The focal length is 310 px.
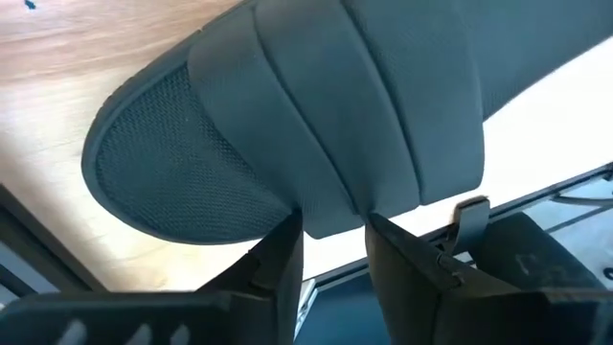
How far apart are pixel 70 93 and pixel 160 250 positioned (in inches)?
3.40

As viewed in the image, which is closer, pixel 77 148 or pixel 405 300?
pixel 405 300

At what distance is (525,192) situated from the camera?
0.219m

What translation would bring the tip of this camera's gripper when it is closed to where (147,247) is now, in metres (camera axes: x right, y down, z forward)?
(-0.094, 0.019, 0.051)

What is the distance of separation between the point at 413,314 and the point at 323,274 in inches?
5.92

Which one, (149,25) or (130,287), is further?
(130,287)

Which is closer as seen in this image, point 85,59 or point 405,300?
point 405,300

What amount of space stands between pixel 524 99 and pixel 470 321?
0.166 m

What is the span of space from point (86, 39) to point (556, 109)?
0.773ft

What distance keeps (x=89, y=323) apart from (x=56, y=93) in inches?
4.45

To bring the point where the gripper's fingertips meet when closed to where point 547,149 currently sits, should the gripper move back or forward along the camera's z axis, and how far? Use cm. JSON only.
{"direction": "forward", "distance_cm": 8.8}

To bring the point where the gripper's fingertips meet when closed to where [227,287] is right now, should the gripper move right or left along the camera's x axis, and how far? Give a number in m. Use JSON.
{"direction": "left", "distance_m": 0.025}

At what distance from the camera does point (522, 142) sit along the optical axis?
0.189m

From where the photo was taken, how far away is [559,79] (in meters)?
0.168

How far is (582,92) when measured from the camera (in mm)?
177

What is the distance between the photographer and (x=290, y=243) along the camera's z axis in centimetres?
8.0

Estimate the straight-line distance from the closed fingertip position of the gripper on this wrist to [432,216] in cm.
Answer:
12.6

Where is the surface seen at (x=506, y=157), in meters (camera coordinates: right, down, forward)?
(0.124, -0.011, 0.194)

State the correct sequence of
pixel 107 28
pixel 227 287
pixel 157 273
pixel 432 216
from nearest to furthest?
pixel 227 287 → pixel 107 28 → pixel 157 273 → pixel 432 216

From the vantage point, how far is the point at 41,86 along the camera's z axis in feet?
0.364

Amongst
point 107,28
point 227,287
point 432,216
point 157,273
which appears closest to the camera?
point 227,287

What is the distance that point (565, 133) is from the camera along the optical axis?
0.635 ft

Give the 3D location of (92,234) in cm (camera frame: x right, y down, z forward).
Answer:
(-10.5, 2.8, 14.9)

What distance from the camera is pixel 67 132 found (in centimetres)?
12.0

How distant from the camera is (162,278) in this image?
0.576 ft

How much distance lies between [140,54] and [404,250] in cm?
11.3

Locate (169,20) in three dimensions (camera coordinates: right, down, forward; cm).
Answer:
(-5.0, -5.5, 11.0)
